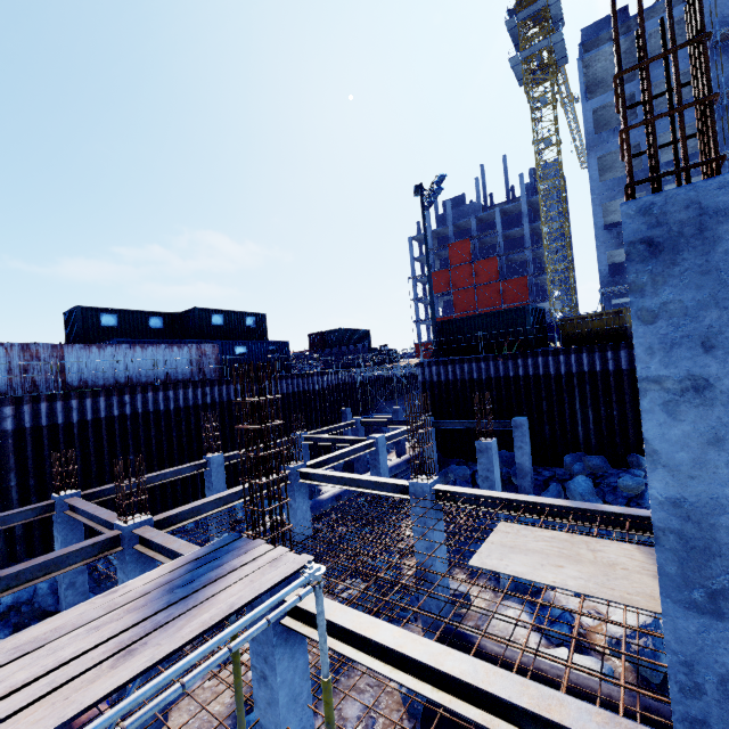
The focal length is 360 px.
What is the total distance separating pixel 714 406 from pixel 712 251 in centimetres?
99

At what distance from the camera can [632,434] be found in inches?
661

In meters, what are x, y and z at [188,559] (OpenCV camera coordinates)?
(-1.84, 2.04, 3.80)

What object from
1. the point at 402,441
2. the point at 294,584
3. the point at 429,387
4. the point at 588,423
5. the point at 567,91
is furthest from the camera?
the point at 567,91

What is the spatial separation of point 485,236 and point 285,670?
223 ft

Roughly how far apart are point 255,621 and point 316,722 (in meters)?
4.59

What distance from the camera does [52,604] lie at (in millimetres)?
11750

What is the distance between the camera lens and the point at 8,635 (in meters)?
10.8

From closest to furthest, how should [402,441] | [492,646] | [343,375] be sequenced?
[492,646] → [402,441] → [343,375]

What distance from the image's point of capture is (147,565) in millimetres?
8422

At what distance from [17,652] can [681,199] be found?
18.2 ft

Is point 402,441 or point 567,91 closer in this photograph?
point 402,441

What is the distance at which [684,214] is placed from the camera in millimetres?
2398

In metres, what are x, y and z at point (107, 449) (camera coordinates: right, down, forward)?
(-11.43, 3.78, 16.22)

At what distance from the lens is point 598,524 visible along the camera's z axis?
6.86m

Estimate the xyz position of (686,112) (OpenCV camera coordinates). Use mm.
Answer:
(23767, -18635, 26922)

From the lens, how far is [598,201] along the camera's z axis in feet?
99.6

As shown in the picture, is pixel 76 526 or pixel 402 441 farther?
pixel 402 441

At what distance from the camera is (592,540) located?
233 inches

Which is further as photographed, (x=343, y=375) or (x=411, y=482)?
(x=343, y=375)

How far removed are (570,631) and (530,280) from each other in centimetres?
5504

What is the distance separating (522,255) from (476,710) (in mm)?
62193

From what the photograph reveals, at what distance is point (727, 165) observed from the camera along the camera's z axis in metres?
25.6
